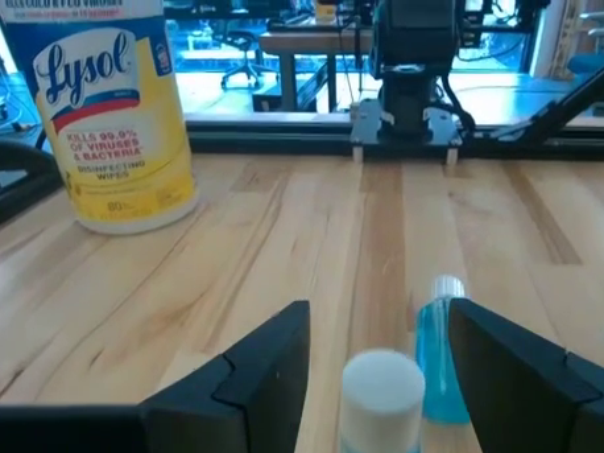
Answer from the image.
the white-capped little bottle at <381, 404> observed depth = 0.107 meters
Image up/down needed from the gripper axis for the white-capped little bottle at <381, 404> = Down
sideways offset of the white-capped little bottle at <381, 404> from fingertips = Left by 0.001 meters
